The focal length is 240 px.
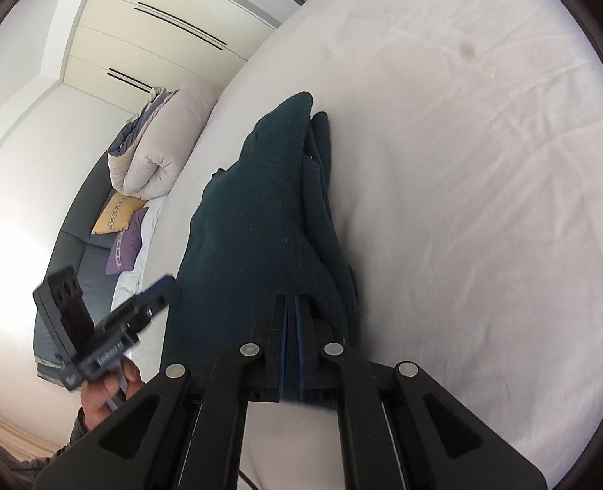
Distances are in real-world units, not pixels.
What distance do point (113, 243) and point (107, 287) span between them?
0.34 m

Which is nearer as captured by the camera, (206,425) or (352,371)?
(206,425)

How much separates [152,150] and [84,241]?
1.17m

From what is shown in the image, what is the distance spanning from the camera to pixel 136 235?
1252mm

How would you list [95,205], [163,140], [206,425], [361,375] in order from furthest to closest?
[95,205] → [163,140] → [361,375] → [206,425]

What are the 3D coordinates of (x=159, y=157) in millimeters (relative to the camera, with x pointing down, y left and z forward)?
(-437, 694, 982)

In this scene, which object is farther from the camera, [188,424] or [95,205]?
[95,205]

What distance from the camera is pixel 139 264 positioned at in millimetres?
1131

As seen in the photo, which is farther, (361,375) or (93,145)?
(93,145)

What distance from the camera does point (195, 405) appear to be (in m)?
0.06

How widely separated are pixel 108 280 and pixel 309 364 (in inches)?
76.10

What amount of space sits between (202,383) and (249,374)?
0.02m

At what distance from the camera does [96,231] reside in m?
1.33

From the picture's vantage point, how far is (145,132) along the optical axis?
979mm

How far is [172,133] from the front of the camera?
39.82 inches

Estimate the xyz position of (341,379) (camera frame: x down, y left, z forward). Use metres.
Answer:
(0.042, -0.013, 0.067)

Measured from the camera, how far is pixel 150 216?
1.24 m

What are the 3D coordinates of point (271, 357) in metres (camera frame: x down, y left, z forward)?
(0.040, 0.010, 0.078)

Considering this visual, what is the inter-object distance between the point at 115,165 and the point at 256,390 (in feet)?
5.09

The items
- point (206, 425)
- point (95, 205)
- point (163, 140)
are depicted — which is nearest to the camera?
point (206, 425)

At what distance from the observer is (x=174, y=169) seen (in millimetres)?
1056

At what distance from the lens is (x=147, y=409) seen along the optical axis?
0.05 m

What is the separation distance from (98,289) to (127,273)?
48.0cm
